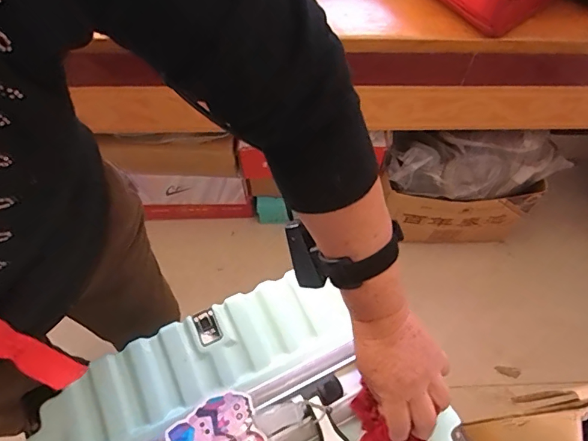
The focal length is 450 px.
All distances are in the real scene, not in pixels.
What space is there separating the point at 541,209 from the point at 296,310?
1.076m

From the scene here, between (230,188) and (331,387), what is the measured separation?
0.752m

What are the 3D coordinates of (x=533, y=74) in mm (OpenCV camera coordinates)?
(451, -275, 818)

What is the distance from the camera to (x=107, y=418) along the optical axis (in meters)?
0.469

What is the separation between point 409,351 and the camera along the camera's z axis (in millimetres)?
408

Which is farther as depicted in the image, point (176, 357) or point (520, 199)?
point (520, 199)

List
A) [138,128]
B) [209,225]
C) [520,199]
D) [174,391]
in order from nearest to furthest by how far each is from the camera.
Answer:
[174,391]
[138,128]
[520,199]
[209,225]

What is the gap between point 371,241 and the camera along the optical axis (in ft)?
1.210

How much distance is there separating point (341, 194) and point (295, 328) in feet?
0.747

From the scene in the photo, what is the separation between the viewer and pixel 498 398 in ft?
3.484

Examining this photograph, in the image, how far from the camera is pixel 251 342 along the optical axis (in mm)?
505

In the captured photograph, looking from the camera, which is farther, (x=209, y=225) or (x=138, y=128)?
(x=209, y=225)

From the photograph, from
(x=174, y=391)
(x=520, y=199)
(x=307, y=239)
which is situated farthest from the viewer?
(x=520, y=199)

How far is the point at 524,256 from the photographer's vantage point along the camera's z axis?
132.4cm

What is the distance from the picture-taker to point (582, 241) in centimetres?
123.7

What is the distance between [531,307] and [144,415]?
1.203m

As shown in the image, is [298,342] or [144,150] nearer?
[298,342]

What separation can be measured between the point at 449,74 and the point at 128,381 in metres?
0.704

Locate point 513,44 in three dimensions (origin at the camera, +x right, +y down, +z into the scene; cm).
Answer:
(36.3, -29.1, 72.3)

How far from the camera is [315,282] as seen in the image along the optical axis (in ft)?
1.423

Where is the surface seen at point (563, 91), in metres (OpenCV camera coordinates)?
(0.524, -0.251, 0.842)

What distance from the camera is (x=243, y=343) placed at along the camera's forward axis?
505 mm

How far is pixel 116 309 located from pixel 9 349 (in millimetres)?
355
